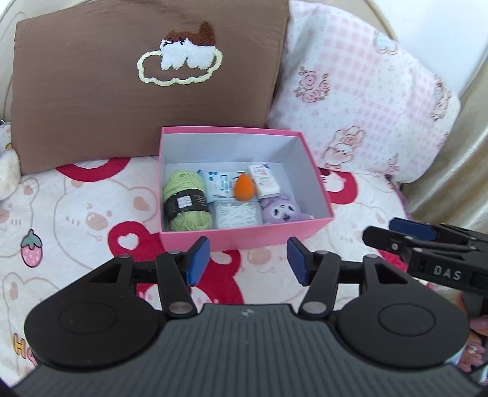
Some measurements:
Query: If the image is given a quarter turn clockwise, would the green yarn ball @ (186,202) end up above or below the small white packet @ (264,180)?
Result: above
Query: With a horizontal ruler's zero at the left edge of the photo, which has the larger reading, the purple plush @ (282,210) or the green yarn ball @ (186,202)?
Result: the purple plush
